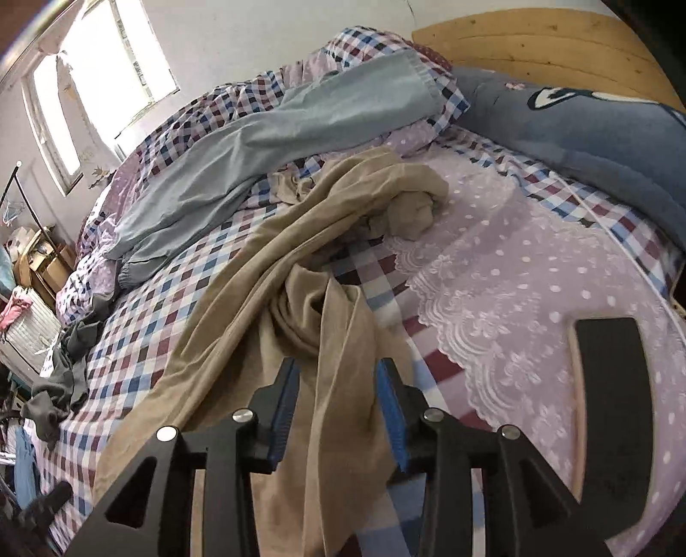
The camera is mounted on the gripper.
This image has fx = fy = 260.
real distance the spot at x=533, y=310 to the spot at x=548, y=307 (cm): 1.4
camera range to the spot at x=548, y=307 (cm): 15.0
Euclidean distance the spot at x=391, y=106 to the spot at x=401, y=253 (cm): 38.1
